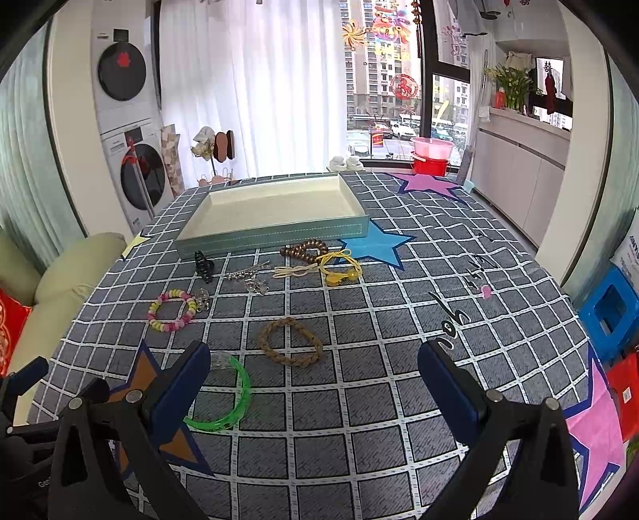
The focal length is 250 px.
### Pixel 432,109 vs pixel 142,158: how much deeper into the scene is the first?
12.4 inches

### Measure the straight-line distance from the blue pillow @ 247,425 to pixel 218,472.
no blue pillow in this image

